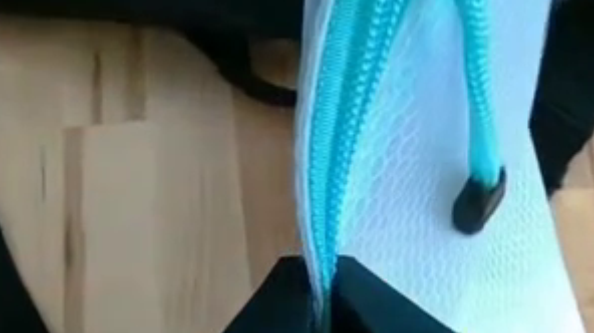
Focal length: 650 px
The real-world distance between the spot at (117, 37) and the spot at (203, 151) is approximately 8.1 centimeters.
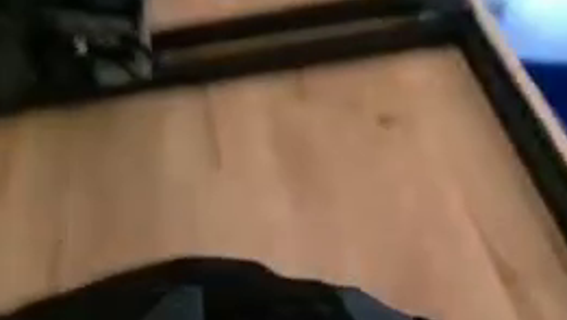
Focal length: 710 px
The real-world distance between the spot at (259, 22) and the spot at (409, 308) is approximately 33.3 centimeters.
